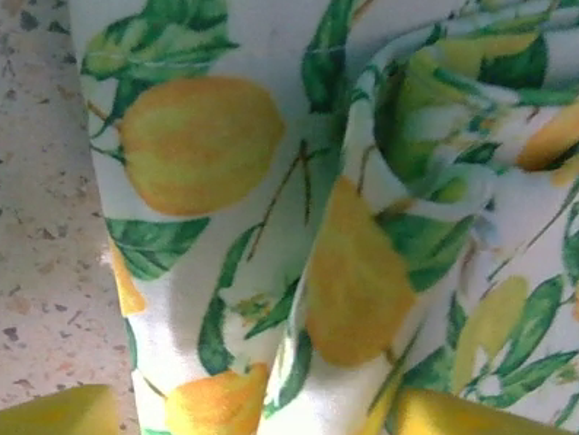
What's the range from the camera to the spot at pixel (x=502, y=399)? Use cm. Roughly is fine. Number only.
13
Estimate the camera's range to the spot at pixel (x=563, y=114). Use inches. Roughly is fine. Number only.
4
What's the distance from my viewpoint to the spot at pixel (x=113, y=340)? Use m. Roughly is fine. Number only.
0.11
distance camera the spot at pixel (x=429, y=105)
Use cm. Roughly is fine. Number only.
8
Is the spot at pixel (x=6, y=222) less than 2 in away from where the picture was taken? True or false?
False.
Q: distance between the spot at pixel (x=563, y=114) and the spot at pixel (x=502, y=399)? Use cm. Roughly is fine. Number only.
6
